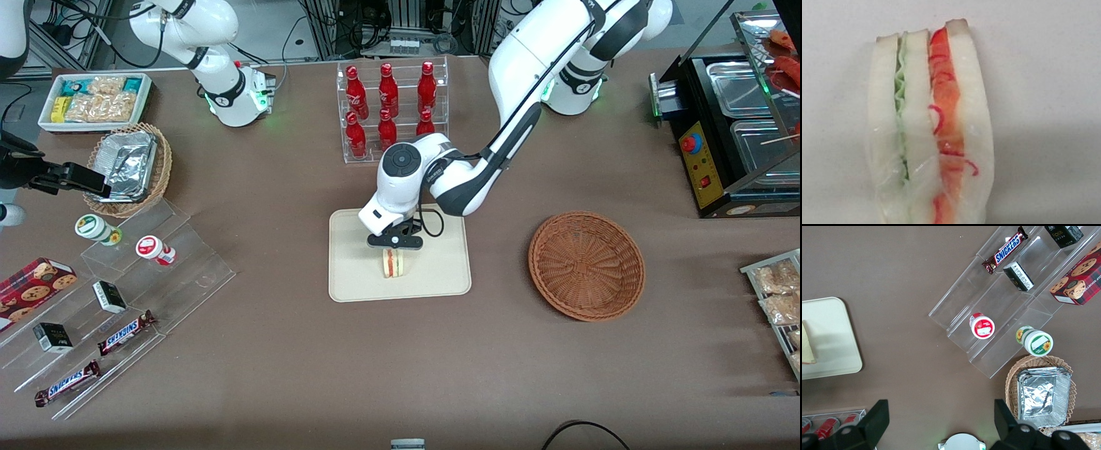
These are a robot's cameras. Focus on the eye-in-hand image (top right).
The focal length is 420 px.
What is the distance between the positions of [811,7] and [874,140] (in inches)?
3.95

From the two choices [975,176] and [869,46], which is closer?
[975,176]

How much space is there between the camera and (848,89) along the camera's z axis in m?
0.219

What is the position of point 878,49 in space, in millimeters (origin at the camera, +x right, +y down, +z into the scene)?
(-33, -29, 192)

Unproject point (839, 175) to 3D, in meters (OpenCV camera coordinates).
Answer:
(-0.059, 0.034, 0.223)

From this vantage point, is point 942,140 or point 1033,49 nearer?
point 942,140

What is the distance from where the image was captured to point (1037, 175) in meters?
0.230

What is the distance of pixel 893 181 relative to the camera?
0.141 m

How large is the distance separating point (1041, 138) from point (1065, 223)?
2.02 inches

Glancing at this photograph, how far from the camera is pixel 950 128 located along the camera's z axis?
150 mm

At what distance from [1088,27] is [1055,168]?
0.080 meters

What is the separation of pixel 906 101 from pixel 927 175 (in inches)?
1.29

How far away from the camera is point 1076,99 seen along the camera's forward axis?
22.8 centimetres

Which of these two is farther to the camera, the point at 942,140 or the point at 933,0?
the point at 933,0

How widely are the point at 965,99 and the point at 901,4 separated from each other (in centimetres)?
8.3

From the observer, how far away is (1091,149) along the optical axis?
0.231 m

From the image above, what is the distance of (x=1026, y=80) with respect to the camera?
0.738ft

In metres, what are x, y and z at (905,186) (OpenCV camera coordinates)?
(-0.015, 0.025, 0.139)

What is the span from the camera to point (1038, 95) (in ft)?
0.742

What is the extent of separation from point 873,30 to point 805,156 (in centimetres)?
7.5

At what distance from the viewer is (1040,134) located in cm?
22.8
